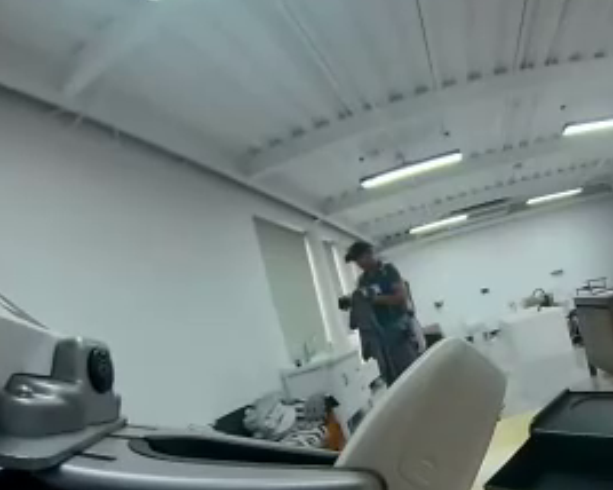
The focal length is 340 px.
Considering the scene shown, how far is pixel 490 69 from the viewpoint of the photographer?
281.7cm

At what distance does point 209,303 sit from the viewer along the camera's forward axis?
307.2cm

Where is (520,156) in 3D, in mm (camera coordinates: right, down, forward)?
(2771, -1369, 4208)

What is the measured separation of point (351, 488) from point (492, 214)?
5.449 meters

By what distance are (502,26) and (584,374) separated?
313.8cm

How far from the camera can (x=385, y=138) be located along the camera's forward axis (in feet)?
12.668

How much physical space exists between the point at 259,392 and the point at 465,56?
3.410 m

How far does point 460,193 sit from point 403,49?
301.8 centimetres

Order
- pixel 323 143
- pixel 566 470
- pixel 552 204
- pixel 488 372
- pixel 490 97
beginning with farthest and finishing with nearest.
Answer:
pixel 552 204, pixel 323 143, pixel 490 97, pixel 566 470, pixel 488 372

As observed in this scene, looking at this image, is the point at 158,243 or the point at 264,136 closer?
the point at 158,243

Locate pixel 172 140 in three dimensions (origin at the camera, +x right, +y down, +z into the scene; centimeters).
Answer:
(-110.9, -85.3, 307.4)

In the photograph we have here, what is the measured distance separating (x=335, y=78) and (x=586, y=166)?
410.0 centimetres

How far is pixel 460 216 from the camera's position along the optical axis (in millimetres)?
4987

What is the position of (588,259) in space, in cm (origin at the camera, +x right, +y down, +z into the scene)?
(400.8, 0.6, 395.0)

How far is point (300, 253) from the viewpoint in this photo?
196.27 inches

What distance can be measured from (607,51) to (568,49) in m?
0.450

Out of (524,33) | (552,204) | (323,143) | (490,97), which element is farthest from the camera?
(552,204)

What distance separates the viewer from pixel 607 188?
402.3 centimetres

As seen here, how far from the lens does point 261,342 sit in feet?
11.419

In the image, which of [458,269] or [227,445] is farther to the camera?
[458,269]

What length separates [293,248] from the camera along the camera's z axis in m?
4.835

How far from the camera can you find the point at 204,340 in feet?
9.374
